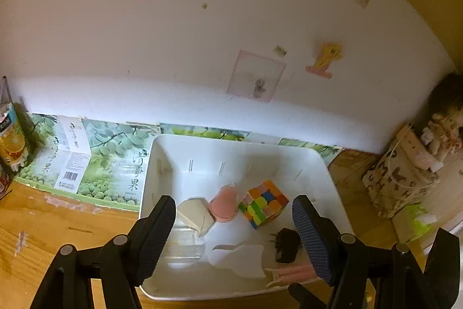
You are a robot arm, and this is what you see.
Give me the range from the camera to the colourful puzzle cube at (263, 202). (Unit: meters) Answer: It's about 0.305 meters away.
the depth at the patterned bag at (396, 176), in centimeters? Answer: 36.2 centimeters, roughly.
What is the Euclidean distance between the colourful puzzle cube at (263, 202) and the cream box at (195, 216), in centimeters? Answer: Just about 10.7 centimeters.
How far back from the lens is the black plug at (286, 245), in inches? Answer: The black plug at (286, 245) sits about 11.5 inches away.
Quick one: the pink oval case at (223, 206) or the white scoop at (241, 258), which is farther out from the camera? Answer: The pink oval case sits farther back.
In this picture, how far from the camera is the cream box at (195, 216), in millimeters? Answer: It's about 295 millimeters away.
